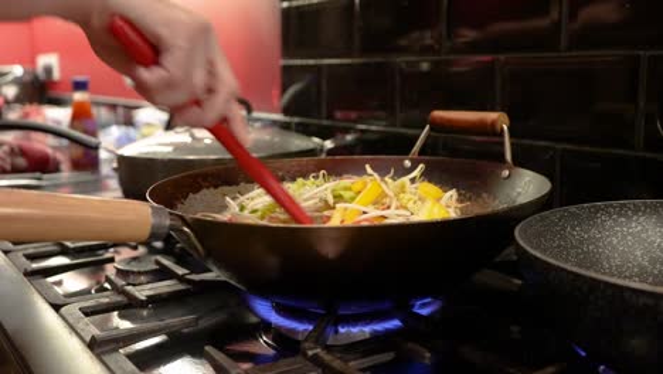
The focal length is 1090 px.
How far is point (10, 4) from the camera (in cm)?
87.2
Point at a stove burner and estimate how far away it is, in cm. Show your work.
Position in the image: (343, 320)
Edges: (258, 316), (441, 306)
Span in the image = sqrt((441 - 258)^2 + (316 - 306)^2) = 183 px
True span ≈ 15.3 cm
Depth = focal length * true span / span in the image = 1090 * 15.3 / 183 = 91.1 cm
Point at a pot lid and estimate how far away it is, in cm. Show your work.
Position in the image: (213, 148)
Edges: (119, 152), (320, 142)
Span in the image = sqrt((320 - 119)^2 + (152 - 142)^2) = 201 px
True span ≈ 22.8 cm
Depth = focal length * true span / span in the image = 1090 * 22.8 / 201 = 123.6 cm
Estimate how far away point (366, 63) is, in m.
1.32
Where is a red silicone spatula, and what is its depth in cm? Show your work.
Position in the image: (217, 129)
Edges: (112, 17), (308, 223)
Span in the image = sqrt((308 - 112)^2 + (223 - 17)^2) = 284 px
True span ≈ 23.9 cm
Depth = focal length * true span / span in the image = 1090 * 23.9 / 284 = 91.7 cm
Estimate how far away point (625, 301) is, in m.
0.70
